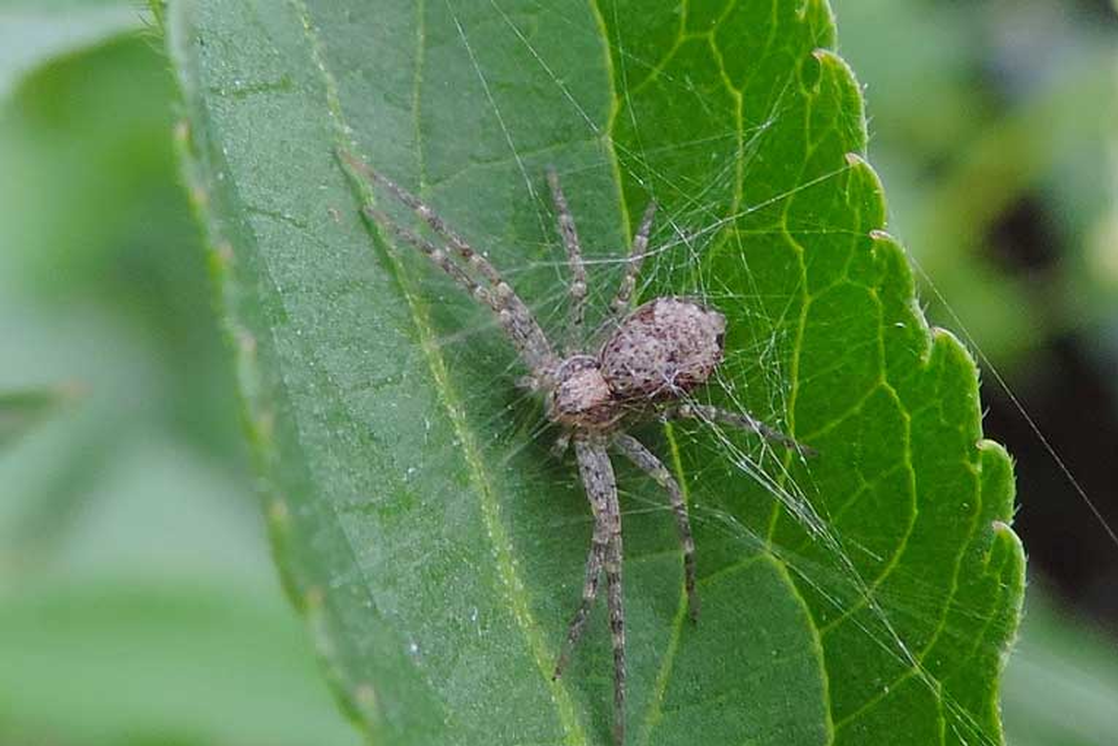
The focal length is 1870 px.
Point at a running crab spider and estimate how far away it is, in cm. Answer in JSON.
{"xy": [596, 389], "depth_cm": 7.2}
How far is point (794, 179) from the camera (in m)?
0.054
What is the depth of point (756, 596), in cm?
5.7
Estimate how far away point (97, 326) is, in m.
0.096
